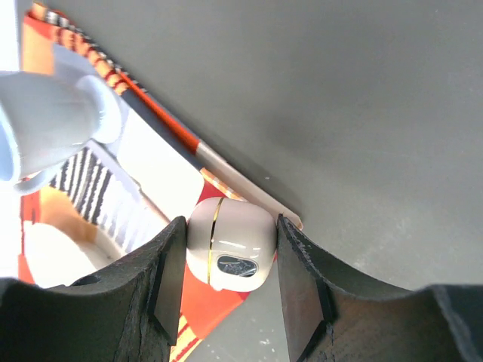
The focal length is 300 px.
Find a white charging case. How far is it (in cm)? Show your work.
Location: (232, 233)
Opposite edges: (228, 289), (234, 200)
Size in the image = sqrt((234 - 228)**2 + (289 - 200)**2) = 89 px
Actual size ~ 4.5 cm
Depth = focal length * actual size / size in the image = 300 * 4.5 / 89 = 15.2 cm
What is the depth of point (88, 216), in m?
0.355
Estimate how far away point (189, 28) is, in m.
0.207
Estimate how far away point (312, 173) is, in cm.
19.9
